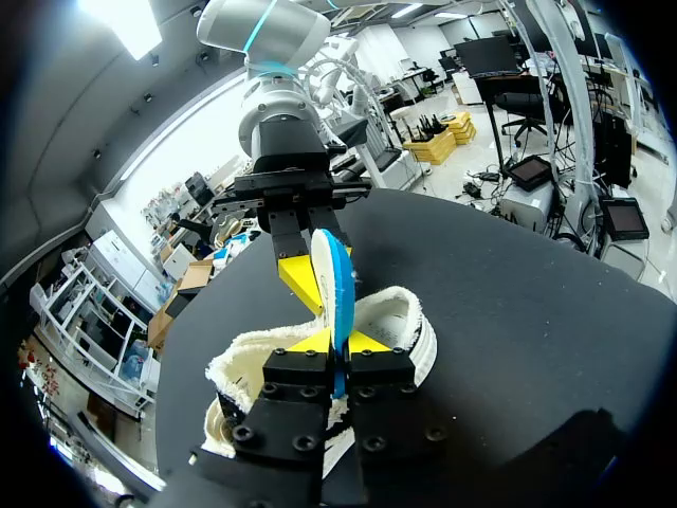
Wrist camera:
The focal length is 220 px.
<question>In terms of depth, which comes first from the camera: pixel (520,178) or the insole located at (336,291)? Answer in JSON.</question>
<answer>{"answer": "insole located at (336,291)"}</answer>
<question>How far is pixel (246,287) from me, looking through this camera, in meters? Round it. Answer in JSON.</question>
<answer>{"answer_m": 0.40}</answer>
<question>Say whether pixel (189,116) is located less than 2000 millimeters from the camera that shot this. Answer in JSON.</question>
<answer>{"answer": false}</answer>
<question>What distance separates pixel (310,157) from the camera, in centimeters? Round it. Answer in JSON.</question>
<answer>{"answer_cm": 17}</answer>
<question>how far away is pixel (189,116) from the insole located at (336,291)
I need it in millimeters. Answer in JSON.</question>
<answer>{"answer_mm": 4937}</answer>
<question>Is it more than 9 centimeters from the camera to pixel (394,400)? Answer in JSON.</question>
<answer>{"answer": false}</answer>
